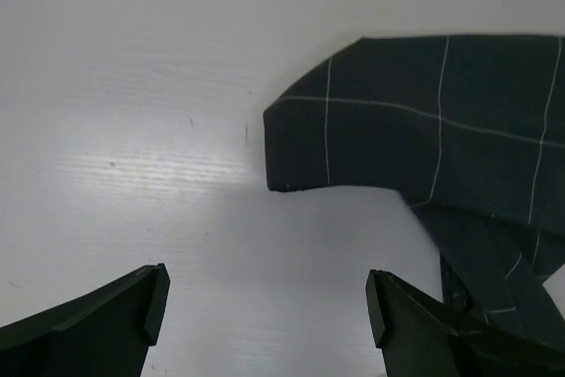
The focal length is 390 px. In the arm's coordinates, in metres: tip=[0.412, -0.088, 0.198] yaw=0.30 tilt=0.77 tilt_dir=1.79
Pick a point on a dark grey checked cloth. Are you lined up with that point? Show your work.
Dark grey checked cloth: pixel (440, 120)
Going straight down, the gripper lands at: (258, 227)
Error right in the picture ~ 0.137 m
Error up in the picture ~ 0.085 m
Picture right, in the arm's axes = (cos(yaw), sin(yaw)) = (cos(0.30), sin(0.30)) = (0.955, 0.296)
Picture up, in the arm's axes = (-sin(yaw), cos(yaw)) = (-0.296, 0.955)
Move = error right * picture right + error up * picture up = 0.137 * (0.955, 0.296) + 0.085 * (-0.296, 0.955) = (0.106, 0.122) m
New position = tip + move = (0.412, -0.088) + (0.106, 0.122) = (0.518, 0.034) m
Length of the move = sqrt(0.106**2 + 0.122**2) = 0.162 m
Lined up (within 0.02 m)? 0.162 >= 0.02, so no
